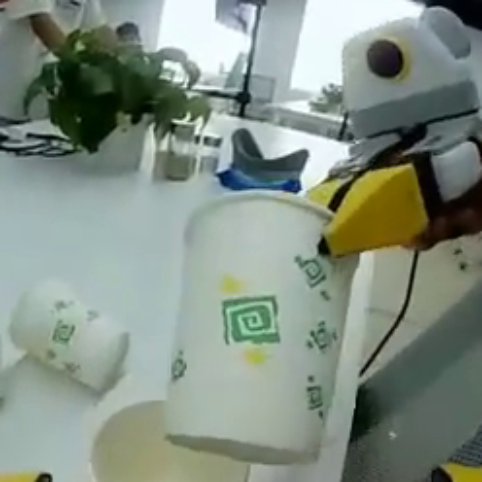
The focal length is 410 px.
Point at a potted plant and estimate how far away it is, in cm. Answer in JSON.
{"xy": [103, 90], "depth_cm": 67.5}
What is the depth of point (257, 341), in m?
0.122
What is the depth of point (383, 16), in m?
4.422
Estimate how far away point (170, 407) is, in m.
0.126
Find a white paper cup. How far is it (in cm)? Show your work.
Pixel: (263, 304)
Edge pixels: (179, 311), (340, 340)
Span in pixels = √((340 - 179)² + (340 - 311)²) = 164 px
Actual span ≈ 5.5 cm
Distance from the camera = focal length × actual span / span in pixels = 410 × 5.5 / 164 = 13.8 cm
